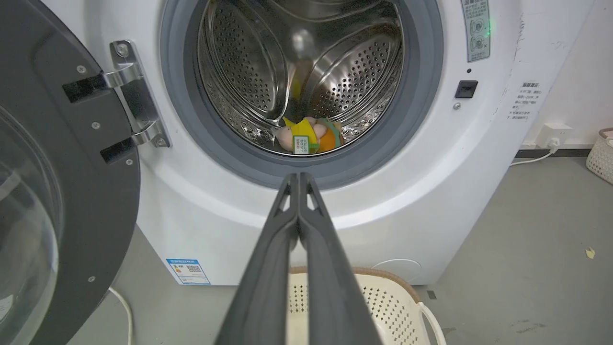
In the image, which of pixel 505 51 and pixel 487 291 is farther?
pixel 487 291

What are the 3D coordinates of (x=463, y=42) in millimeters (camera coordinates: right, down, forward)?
(180, -141, 254)

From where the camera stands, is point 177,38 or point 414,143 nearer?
point 177,38

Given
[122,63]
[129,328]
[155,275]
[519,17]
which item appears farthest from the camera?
[155,275]

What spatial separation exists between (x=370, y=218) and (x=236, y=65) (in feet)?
1.745

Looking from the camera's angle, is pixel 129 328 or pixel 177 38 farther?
pixel 129 328

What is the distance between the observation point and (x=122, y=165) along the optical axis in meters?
0.281

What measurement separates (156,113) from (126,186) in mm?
102

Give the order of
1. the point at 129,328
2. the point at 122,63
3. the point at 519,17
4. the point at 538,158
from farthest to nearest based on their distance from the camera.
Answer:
the point at 538,158
the point at 129,328
the point at 122,63
the point at 519,17

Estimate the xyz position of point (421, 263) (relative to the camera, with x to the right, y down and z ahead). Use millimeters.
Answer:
(246, 202, 480)

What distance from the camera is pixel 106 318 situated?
527mm

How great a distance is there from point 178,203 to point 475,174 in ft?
1.529

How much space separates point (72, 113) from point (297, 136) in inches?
14.91

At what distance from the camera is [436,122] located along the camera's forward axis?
1.027ft

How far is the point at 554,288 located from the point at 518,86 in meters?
0.608

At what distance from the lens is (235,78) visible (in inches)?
25.79

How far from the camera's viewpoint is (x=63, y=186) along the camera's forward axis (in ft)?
0.771

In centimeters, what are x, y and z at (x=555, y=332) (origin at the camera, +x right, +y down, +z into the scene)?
(54.9, 36.0, 46.2)

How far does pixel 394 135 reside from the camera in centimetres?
32.6

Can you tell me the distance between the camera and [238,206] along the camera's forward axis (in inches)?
16.30

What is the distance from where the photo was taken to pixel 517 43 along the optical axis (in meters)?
0.235

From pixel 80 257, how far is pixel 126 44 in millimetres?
256

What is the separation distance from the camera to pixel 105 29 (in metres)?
0.251
